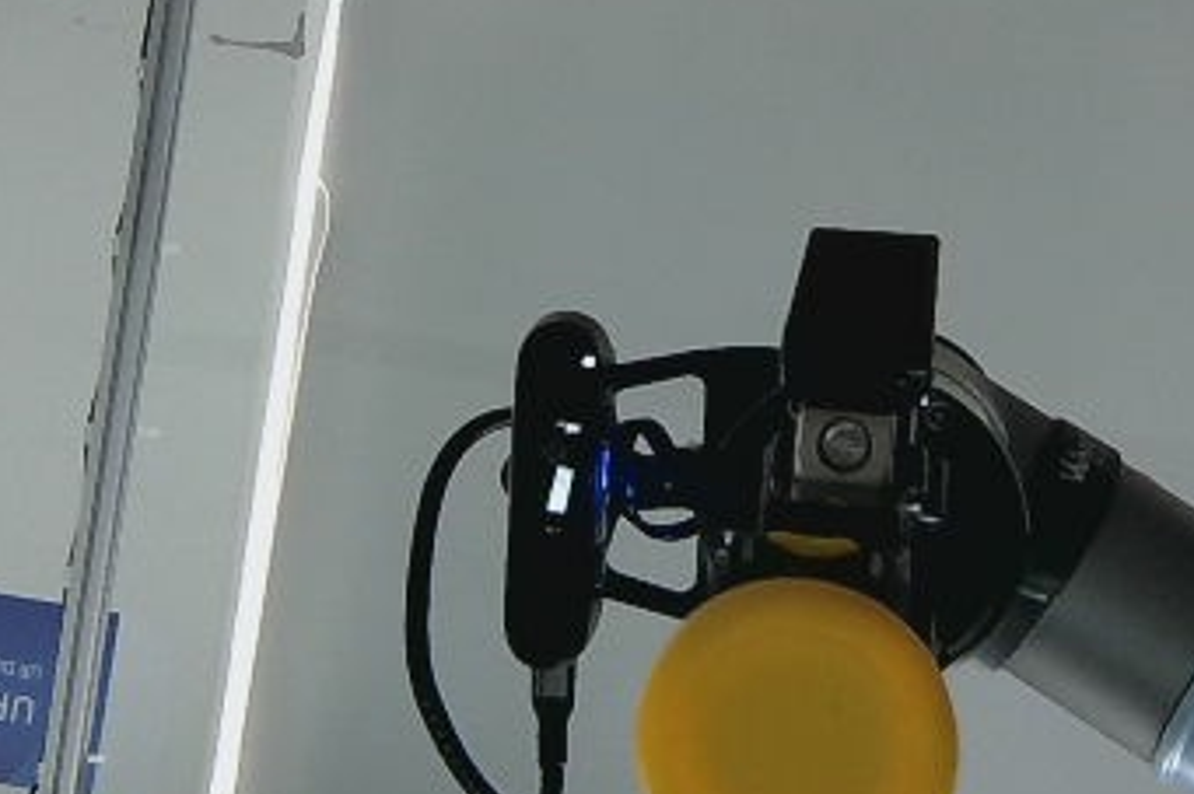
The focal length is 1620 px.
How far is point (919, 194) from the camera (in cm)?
236.7
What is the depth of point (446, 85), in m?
2.418
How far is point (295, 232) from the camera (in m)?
2.418
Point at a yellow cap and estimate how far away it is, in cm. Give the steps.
Position in the image: (796, 722)
Endpoints: (639, 745), (954, 745)
Size in the image = 954 - 639 = 315 px
Actual size ~ 4.0 cm
Distance from the camera = focal length * actual size / size in the image = 1620 * 4.0 / 315 = 20.6 cm
